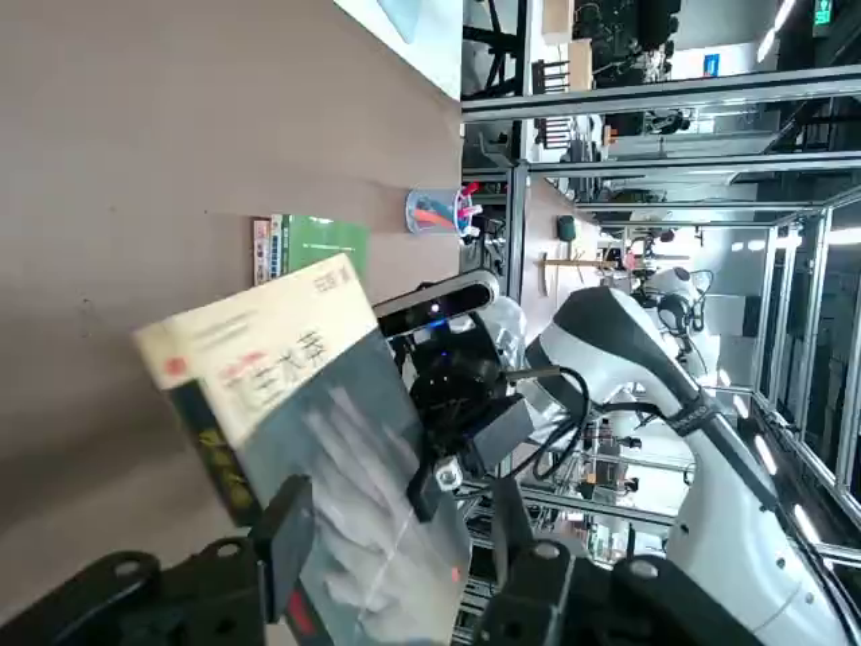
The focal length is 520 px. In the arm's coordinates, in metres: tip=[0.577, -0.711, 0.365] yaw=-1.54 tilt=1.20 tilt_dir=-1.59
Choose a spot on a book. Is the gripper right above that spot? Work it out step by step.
Book: at (311, 403)
Spot straight below the gripper: left of the image
Offset right in the image ≈ 0.081 m
Offset up in the image ≈ -0.004 m
Image right, in the arm's axes = (cos(yaw), sin(yaw)) = (cos(-1.54), sin(-1.54)) = (0.031, -1.000)
Image up, in the arm's axes = (-sin(yaw), cos(yaw)) = (1.000, 0.031)
Move = offset right · image right + offset up · image up = 0.081 · (0.031, -1.000) + (-0.004) · (1.000, 0.031) = (-0.001, -0.081) m
New position = tip + move = (0.577, -0.711) + (-0.001, -0.081) = (0.576, -0.792) m
Length of the move = √((-0.001)² + (-0.081)²) = 0.081 m
Lined up (within 0.02 m)? 0.081 ≥ 0.02, so no
